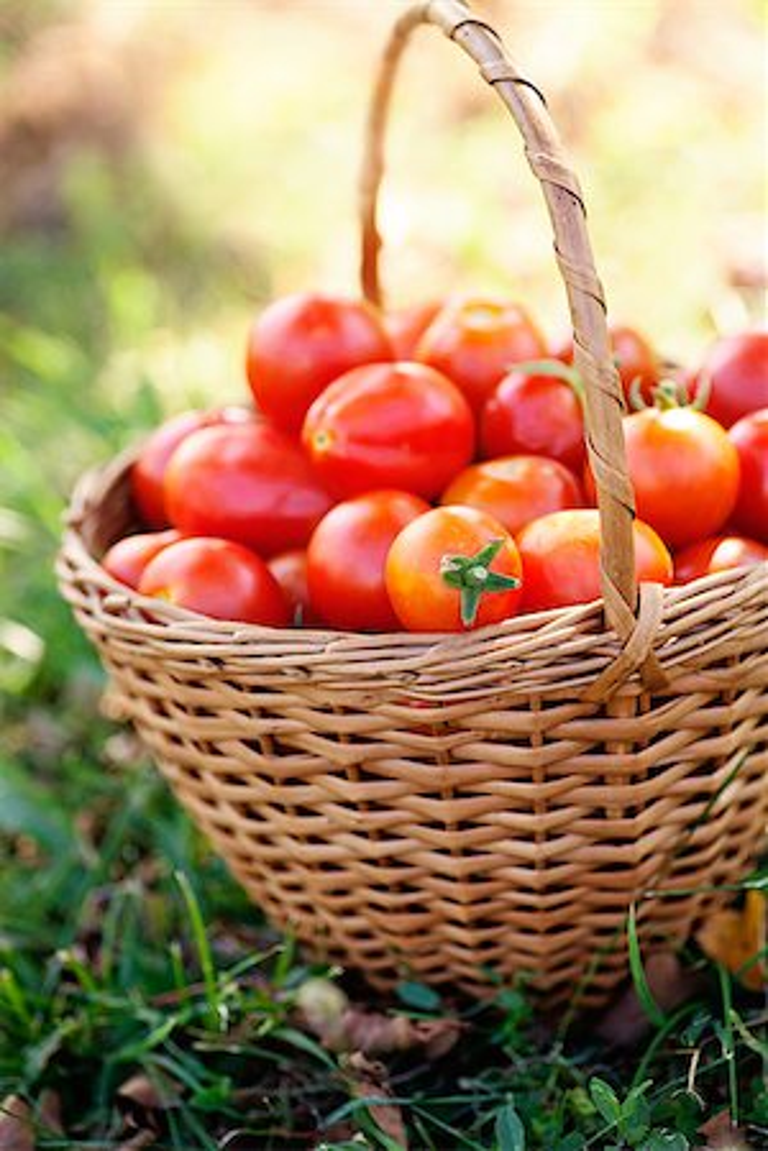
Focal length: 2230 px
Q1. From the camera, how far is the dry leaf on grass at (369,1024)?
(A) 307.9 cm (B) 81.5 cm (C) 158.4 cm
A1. (B) 81.5 cm

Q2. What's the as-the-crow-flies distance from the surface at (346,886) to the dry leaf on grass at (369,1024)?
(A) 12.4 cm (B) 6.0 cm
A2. (B) 6.0 cm

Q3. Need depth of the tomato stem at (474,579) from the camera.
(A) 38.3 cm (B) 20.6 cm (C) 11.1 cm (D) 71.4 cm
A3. (D) 71.4 cm

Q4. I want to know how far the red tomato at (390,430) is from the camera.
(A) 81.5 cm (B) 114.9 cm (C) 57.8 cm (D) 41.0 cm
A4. (A) 81.5 cm

